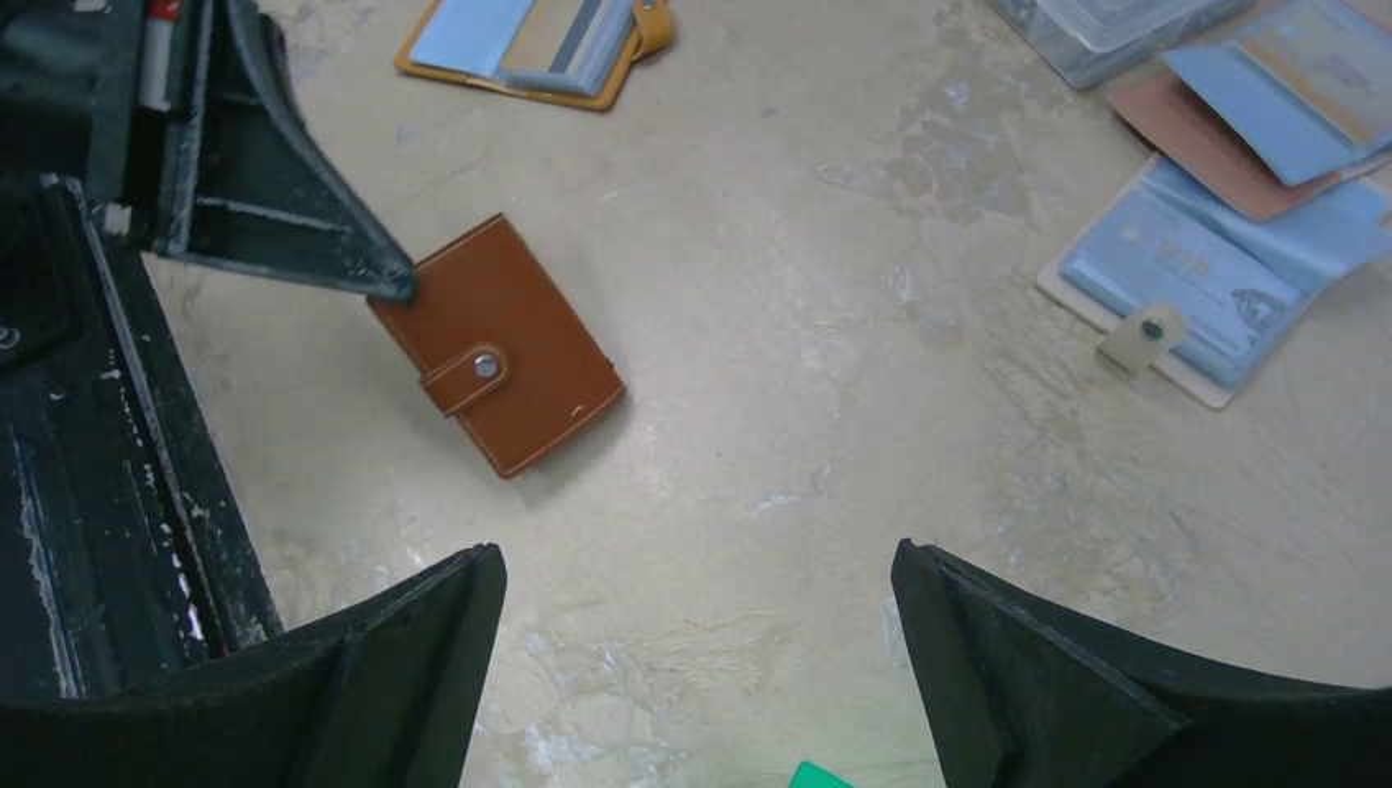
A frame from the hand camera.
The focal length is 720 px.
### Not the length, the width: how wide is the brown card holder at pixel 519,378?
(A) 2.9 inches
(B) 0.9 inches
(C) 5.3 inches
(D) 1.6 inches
A

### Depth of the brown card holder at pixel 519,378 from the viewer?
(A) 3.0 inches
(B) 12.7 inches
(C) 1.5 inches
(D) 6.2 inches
B

